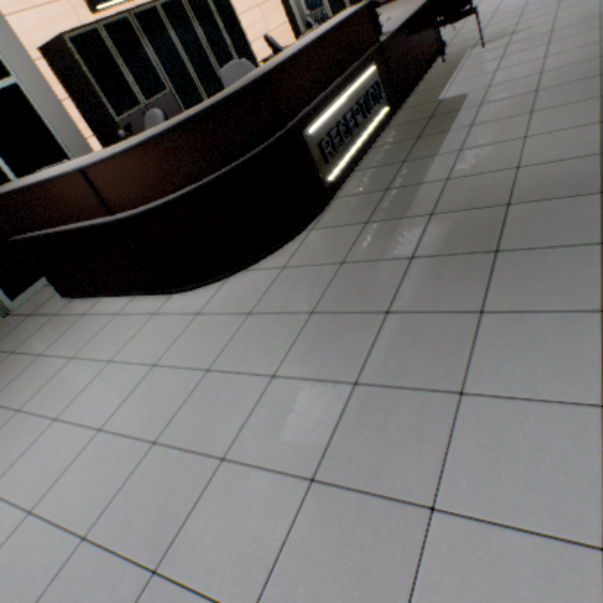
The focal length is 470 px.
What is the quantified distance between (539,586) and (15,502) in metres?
2.55

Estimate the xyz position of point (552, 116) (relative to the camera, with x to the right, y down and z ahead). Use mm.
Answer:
(2004, -1485, 3599)

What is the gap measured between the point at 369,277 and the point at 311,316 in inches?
17.5

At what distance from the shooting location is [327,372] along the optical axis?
2402 millimetres

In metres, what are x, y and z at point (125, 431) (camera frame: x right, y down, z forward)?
(-0.99, 0.72, 2.72)

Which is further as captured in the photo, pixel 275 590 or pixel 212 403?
pixel 212 403

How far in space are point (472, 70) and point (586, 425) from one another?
503 centimetres

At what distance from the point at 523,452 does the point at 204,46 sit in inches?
279

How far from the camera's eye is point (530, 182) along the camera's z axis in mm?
2990

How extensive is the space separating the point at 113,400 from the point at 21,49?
4.61 m

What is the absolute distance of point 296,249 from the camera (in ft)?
11.8

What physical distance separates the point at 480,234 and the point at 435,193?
29.3 inches

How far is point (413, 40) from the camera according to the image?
229 inches

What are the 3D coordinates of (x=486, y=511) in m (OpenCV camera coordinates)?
(0.61, 0.68, 1.58)

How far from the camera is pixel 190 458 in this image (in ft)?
7.65

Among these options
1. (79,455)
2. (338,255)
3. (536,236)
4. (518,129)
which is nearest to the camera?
(536,236)

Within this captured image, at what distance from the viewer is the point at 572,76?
4044 mm

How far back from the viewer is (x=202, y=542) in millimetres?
1947

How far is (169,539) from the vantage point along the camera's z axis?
6.65 feet

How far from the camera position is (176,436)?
8.20ft

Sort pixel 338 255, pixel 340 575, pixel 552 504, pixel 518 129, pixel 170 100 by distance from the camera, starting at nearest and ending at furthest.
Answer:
pixel 552 504
pixel 340 575
pixel 338 255
pixel 518 129
pixel 170 100

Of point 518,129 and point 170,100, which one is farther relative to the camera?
point 170,100
